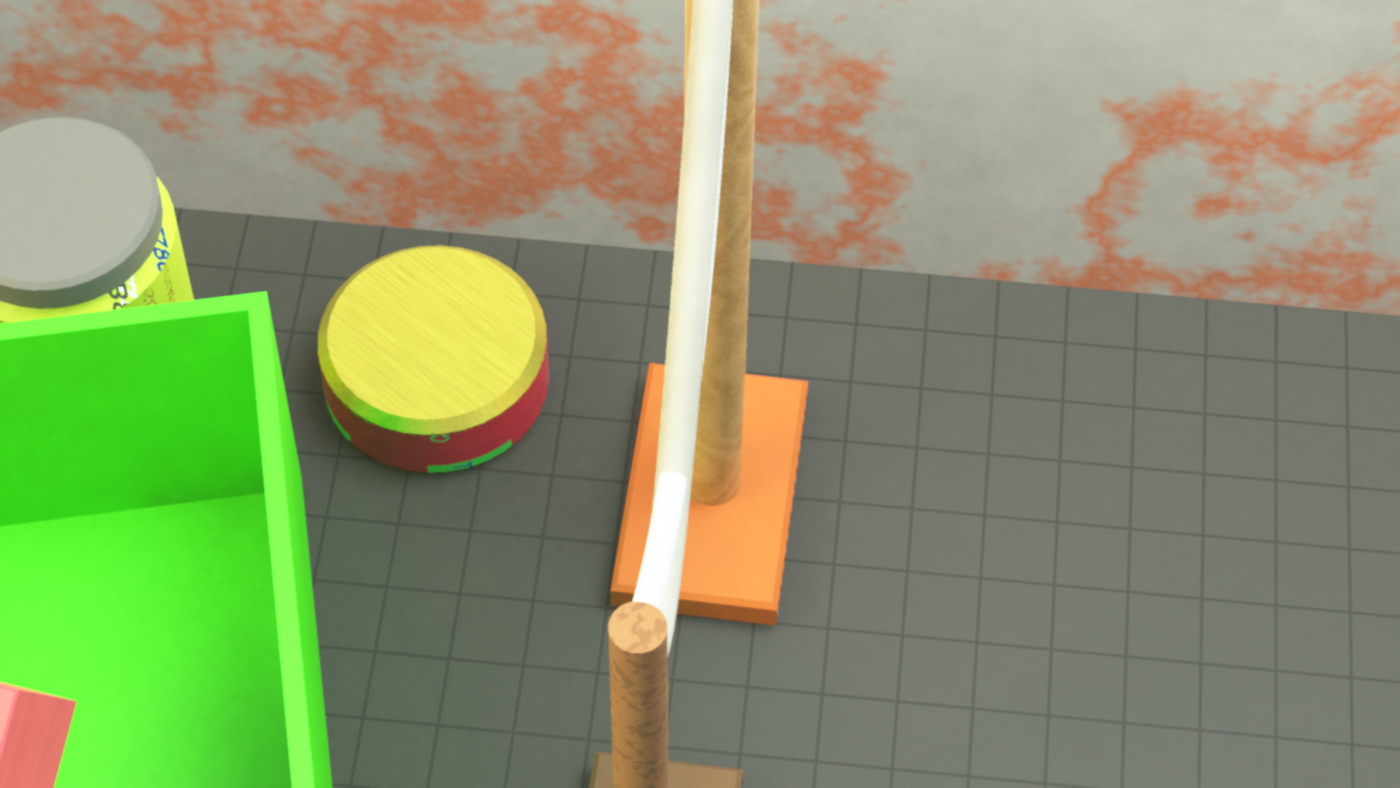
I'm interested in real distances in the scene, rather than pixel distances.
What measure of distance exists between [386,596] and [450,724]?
0.058 m

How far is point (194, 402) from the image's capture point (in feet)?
3.576

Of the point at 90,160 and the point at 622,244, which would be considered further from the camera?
the point at 622,244

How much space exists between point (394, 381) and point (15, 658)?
6.61 inches

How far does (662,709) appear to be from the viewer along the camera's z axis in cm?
89.8

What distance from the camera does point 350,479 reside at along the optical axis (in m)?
1.153

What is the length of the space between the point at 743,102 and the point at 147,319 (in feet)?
0.773

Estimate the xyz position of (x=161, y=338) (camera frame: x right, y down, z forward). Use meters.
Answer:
(-0.183, -0.019, 1.055)

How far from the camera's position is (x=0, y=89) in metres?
1.655

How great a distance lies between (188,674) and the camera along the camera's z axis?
3.622ft

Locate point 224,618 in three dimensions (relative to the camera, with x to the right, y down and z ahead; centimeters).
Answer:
(-17.1, 8.1, 111.7)

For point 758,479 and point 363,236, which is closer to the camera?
point 758,479

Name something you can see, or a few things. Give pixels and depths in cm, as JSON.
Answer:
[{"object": "can", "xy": [434, 359], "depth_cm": 114.1}]

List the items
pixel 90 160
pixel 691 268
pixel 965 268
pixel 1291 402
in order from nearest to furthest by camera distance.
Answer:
pixel 691 268 → pixel 90 160 → pixel 1291 402 → pixel 965 268

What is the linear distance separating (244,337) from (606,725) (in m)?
0.187

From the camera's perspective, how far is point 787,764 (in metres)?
1.090

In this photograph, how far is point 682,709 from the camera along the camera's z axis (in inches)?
43.36

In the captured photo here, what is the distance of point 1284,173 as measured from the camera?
1.602m
